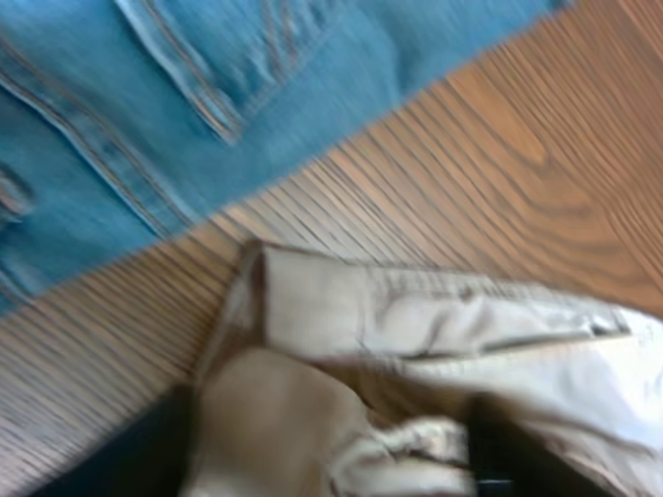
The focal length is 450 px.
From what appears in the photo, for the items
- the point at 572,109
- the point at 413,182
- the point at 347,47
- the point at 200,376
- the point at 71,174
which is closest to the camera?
the point at 71,174

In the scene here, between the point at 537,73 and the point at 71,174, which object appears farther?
the point at 537,73

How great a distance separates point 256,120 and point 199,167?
0.024 m

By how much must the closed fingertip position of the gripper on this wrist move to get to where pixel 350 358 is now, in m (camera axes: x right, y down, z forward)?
(0.009, 0.012, 0.094)

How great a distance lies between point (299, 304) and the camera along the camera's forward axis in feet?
0.600

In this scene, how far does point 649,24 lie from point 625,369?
0.186 metres

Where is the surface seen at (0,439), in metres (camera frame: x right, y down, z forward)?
(-0.119, 0.069, 0.161)

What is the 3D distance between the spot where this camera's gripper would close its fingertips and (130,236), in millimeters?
78

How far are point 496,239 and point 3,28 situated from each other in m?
0.203

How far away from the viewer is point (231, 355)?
180mm

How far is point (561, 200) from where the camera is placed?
0.231 metres

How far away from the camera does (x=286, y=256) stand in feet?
0.606

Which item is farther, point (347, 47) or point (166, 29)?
point (347, 47)

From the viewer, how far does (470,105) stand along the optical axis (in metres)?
0.209

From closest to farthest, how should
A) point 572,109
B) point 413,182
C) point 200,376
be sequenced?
point 200,376 < point 413,182 < point 572,109

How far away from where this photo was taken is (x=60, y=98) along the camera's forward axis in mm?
118

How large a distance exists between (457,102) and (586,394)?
15.9 centimetres

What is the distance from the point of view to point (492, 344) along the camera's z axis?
0.205 meters

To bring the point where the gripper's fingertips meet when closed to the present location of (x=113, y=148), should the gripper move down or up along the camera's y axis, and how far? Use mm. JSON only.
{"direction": "up", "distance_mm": 62}

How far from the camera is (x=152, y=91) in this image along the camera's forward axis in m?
0.127

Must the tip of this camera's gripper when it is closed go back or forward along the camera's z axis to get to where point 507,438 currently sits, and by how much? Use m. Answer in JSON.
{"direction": "back", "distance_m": 0.025}

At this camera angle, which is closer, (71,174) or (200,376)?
(71,174)

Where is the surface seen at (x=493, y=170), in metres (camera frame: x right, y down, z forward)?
(0.079, -0.038, 0.216)

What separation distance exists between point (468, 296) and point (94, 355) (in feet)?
0.522

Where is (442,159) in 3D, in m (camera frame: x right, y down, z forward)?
(0.051, -0.041, 0.207)

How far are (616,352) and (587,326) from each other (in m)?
0.022

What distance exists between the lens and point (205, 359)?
181 millimetres
